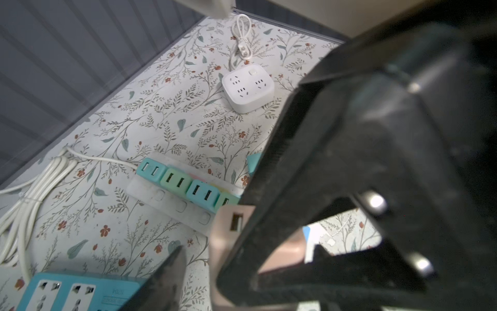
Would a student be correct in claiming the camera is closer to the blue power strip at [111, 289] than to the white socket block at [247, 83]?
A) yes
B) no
A

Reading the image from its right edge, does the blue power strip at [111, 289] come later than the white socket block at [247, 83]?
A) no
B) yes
B

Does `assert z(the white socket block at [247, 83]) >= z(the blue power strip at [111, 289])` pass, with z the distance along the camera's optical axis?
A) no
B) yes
B

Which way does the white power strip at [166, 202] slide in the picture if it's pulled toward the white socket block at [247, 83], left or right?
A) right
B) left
A

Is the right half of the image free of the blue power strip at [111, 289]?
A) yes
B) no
A

